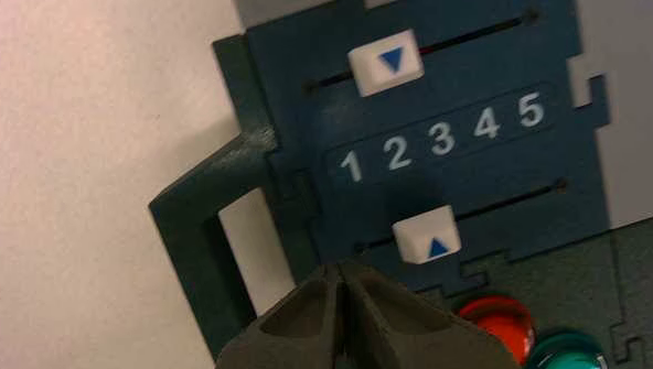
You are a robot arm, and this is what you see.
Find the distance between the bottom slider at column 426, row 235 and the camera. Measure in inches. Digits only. 6
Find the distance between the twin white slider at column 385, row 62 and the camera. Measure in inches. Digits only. 5
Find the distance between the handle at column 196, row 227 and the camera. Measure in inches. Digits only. 6
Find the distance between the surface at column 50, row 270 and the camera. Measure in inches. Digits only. 9
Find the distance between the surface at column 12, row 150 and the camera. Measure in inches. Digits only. 9
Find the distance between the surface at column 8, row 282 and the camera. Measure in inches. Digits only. 9
